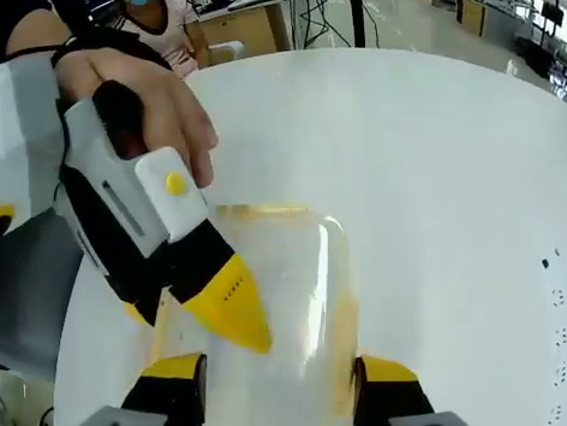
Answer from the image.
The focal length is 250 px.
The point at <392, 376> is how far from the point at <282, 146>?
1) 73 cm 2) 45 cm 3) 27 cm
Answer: 3
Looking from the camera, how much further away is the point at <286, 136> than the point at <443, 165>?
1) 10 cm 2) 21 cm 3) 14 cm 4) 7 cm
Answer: 4
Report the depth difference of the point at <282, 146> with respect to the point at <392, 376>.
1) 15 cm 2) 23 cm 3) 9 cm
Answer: 2
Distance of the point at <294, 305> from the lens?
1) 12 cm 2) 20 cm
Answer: 2
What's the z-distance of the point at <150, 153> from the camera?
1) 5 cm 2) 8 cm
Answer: 2
